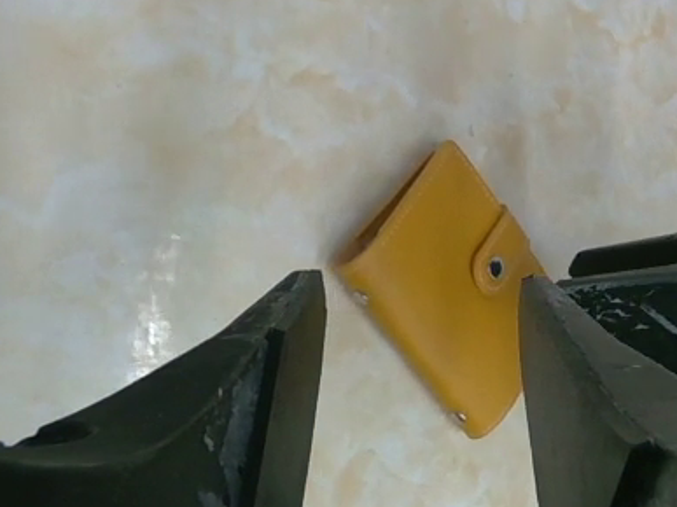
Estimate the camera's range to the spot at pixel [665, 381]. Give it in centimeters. The spot at pixel [665, 381] sits about 9.0 cm away.
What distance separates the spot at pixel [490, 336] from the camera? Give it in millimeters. I'd estimate 320 mm.
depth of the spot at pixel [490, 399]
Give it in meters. I'd say 0.322 m.
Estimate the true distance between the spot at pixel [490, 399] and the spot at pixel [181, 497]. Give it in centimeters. Somewhere around 27.1 cm.
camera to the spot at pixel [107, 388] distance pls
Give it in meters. Depth: 0.242 m.
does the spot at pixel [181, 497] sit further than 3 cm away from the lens Yes
